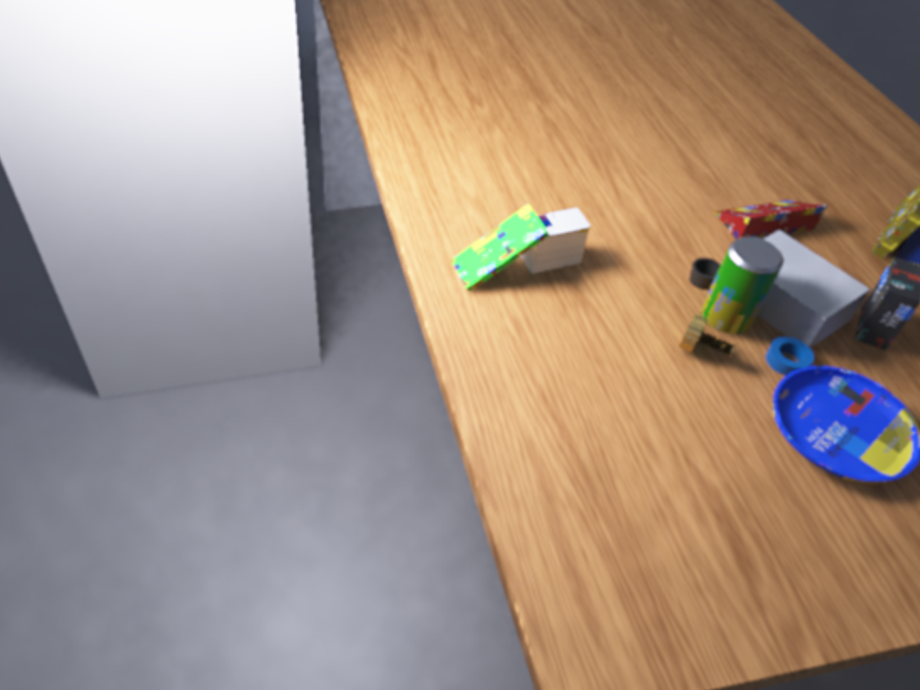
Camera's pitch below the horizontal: 49 degrees
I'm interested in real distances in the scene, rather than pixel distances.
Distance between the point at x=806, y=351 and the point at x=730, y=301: 12 centimeters
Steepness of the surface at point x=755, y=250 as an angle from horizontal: 0 degrees
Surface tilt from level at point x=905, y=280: 0 degrees
